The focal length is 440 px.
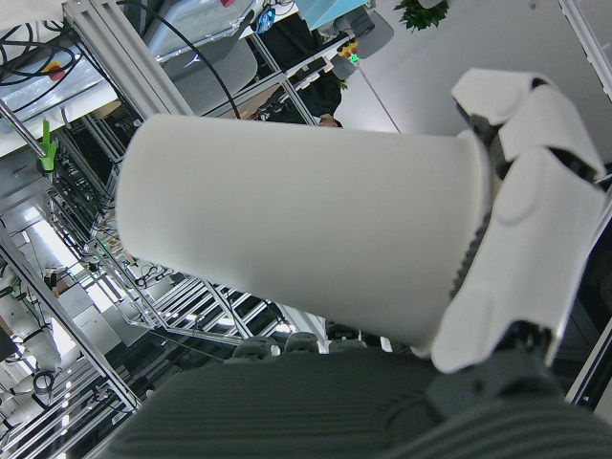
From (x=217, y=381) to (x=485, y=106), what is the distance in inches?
3.67

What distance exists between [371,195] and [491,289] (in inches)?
1.56

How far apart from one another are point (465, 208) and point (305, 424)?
0.207ft

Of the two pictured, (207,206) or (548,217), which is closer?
(548,217)

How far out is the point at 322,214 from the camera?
11.6 cm

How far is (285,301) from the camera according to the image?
0.452 feet

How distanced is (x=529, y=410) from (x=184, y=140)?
0.379 feet

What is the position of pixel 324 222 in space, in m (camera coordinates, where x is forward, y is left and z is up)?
(0.116, -0.004, 0.003)

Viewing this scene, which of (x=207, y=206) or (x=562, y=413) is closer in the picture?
(x=562, y=413)

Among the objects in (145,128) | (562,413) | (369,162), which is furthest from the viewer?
(145,128)

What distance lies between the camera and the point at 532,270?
84mm

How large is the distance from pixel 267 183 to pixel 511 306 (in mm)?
69

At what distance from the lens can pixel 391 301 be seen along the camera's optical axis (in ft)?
0.383

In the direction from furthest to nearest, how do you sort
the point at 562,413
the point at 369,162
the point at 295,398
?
1. the point at 369,162
2. the point at 295,398
3. the point at 562,413

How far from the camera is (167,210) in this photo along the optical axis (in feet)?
0.442

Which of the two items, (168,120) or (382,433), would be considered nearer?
(382,433)

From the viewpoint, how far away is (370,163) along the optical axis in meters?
0.118

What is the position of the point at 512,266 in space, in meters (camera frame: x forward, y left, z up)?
(0.085, -0.039, -0.006)

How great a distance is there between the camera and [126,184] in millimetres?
141

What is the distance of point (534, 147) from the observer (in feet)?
0.301

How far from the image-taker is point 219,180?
127mm

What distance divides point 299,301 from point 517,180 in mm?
70

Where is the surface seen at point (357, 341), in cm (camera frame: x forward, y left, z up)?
(15.1, -1.7, -3.7)
